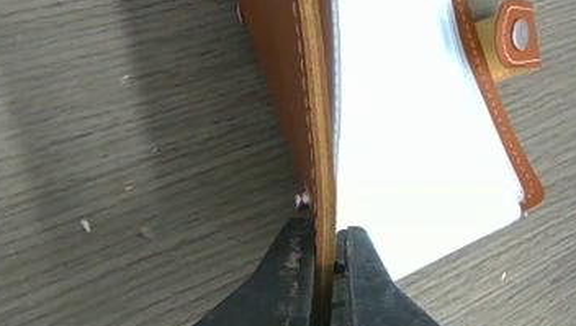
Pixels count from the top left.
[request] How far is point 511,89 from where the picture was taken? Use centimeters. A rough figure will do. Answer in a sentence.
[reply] In this image, the depth of point 511,89 is roughly 24 centimeters.
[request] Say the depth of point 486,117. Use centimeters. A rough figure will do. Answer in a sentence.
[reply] Relative to the camera, point 486,117 sits at a depth of 22 centimeters.
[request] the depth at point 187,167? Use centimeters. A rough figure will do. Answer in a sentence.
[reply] Measured from the camera, point 187,167 is 19 centimeters away.
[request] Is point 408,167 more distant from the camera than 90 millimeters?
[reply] yes
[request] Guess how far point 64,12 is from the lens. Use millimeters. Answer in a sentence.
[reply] The depth of point 64,12 is 168 millimeters.
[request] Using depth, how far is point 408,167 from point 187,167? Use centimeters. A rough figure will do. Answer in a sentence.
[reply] Point 187,167 lies at a distance from point 408,167 of about 6 centimeters.
